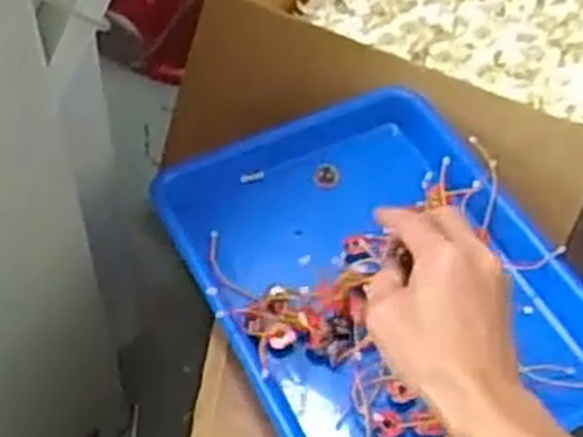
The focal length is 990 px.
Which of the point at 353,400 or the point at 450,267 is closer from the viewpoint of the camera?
the point at 450,267

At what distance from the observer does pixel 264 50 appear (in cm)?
96.8

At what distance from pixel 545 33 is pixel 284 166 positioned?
504mm

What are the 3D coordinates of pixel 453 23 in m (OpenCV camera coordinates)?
(0.189, -0.231, 1.221)

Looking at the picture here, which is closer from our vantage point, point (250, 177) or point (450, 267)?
point (450, 267)

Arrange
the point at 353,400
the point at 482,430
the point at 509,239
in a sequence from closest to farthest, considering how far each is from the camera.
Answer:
the point at 482,430, the point at 353,400, the point at 509,239

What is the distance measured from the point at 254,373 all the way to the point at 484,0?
0.712 m

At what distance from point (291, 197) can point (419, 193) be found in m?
0.103

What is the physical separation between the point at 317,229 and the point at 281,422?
0.187 metres

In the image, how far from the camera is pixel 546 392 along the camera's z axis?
0.746 metres

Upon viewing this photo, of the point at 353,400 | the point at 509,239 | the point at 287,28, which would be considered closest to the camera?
the point at 353,400

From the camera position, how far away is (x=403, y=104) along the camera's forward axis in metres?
0.837

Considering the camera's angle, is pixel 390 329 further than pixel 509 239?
No

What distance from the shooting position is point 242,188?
83.5 centimetres

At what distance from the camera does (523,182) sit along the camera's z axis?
0.862 meters

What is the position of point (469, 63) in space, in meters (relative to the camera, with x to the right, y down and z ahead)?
(0.201, -0.177, 1.179)

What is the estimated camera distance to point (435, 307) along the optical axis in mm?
549

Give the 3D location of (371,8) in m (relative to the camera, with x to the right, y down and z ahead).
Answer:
(0.089, -0.241, 1.168)

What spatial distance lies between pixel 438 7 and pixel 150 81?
390 millimetres

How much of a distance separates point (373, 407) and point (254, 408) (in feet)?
0.276

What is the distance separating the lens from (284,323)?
0.742m

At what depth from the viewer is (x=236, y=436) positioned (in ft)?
2.325

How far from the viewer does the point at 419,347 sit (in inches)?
21.69
